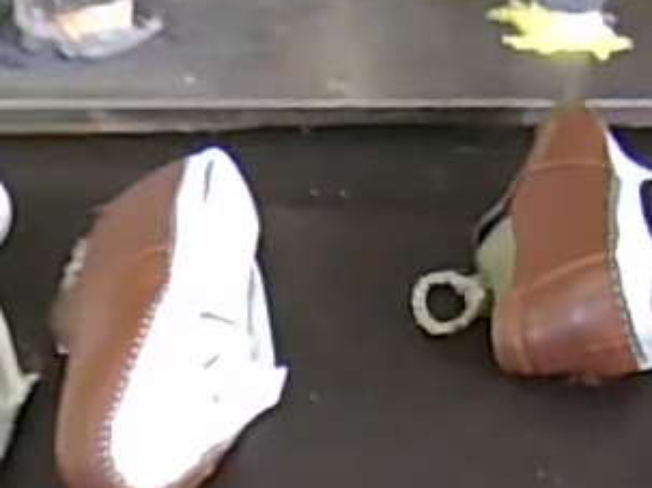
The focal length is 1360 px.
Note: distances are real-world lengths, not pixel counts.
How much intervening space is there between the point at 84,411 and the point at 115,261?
0.378 feet

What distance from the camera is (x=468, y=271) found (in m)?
0.822

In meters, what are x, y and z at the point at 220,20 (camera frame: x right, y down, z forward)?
(-0.082, -0.174, 1.051)

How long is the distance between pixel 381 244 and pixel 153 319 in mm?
251

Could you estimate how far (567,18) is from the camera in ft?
3.417

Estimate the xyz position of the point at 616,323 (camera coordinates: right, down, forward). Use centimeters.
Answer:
(15.2, 4.1, 71.9)

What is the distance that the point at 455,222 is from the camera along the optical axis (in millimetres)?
898

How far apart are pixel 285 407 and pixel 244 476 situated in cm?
5.7

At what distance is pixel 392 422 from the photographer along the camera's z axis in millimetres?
696

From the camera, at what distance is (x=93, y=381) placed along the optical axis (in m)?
0.607

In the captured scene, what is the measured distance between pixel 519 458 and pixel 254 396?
5.39 inches

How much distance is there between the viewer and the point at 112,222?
74.0 cm

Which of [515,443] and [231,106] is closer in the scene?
[515,443]

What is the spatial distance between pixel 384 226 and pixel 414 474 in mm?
240

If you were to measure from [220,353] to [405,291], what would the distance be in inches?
6.57

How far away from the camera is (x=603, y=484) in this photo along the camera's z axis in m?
0.690

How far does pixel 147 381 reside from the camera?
1.991 ft

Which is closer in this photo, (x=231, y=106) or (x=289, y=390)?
(x=289, y=390)

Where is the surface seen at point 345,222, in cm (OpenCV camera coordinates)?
(1.2, -1.4, 86.8)

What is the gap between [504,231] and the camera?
81.0 cm
